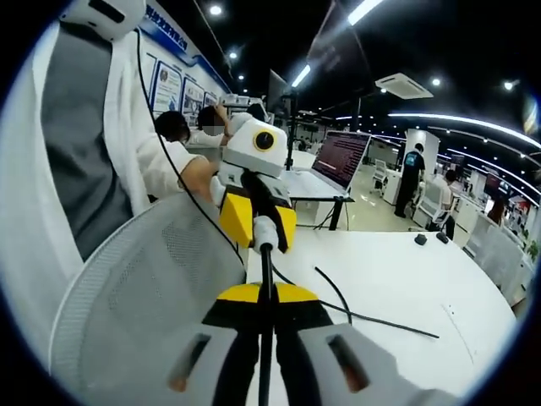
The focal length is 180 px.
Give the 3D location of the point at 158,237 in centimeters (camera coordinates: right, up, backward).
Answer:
(-15.2, -4.4, -20.6)

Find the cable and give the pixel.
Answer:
[266, 272]

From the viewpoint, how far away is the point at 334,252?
543 mm

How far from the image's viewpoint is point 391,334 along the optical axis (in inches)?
9.63

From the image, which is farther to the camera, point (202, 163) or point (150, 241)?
point (202, 163)

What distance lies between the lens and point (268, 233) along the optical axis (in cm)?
12.6

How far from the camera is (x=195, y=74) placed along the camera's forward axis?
80.99 inches

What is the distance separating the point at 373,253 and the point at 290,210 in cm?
54.2

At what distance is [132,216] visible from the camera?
8.08 inches

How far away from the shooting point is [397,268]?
464mm

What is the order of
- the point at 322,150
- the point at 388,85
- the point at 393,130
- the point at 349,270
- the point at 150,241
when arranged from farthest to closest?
the point at 393,130 → the point at 388,85 → the point at 322,150 → the point at 349,270 → the point at 150,241

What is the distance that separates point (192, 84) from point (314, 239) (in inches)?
109.42

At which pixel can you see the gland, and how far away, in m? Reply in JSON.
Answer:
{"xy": [264, 234], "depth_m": 0.125}

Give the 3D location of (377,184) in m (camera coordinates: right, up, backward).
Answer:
(2.837, 0.527, -4.120)

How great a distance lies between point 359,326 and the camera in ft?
0.924

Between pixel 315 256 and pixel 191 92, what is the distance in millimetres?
2801

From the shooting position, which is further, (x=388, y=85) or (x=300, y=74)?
(x=300, y=74)

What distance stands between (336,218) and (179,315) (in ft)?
2.480

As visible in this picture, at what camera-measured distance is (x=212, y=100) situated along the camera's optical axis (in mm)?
3009
